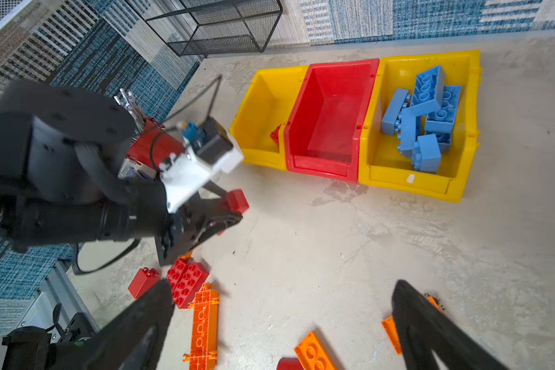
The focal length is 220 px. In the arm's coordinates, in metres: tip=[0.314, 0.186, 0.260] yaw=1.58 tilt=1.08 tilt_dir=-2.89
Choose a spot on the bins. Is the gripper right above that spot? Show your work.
Bins: pixel (319, 169)
Going straight down, the gripper lands at: (362, 313)
Offset right in the image ~ -0.028 m
Offset up in the image ~ 0.185 m
Image right, in the arm's axes = (cos(yaw), sin(yaw)) = (cos(1.58), sin(1.58)) = (-0.009, 1.000)
Image up, in the arm's axes = (-sin(yaw), cos(yaw)) = (-1.000, -0.009)
Move = offset right * image right + offset up * image up = -0.028 * (-0.009, 1.000) + 0.185 * (-1.000, -0.009) = (-0.185, -0.030) m
Target = tip + move = (0.314, 0.186) + (-0.185, -0.030) = (0.129, 0.156) m
Length of the move = sqrt((-0.185)**2 + (-0.030)**2) = 0.187 m
Lined up (within 0.02 m)? 0.187 >= 0.02, so no
